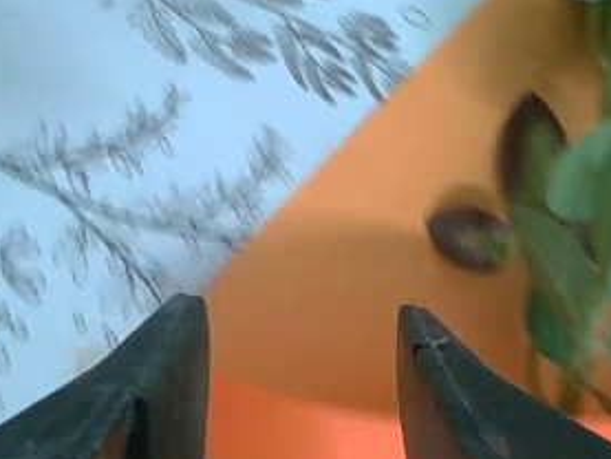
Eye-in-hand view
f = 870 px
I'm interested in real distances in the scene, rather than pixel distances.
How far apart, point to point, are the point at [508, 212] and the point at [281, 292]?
Close to 80 millimetres.
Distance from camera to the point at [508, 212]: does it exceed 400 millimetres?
no
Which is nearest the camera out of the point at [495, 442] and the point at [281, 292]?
Closer: the point at [495, 442]
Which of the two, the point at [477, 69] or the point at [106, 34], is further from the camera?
The point at [477, 69] is further.
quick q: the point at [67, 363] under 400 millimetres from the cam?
yes
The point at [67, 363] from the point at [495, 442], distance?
Roughly 123 millimetres.
